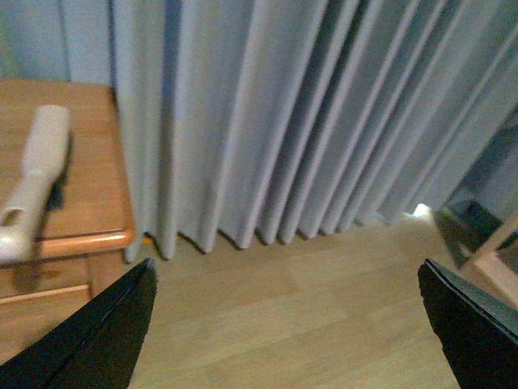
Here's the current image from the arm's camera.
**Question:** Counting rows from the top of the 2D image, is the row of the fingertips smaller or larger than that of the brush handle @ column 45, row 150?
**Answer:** larger

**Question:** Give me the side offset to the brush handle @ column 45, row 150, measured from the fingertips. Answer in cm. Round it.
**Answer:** left by 24 centimeters

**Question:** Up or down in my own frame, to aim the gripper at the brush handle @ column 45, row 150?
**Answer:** down

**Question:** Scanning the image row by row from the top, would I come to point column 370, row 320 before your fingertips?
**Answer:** no

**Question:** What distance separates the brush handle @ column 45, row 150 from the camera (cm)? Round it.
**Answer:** 34 centimeters

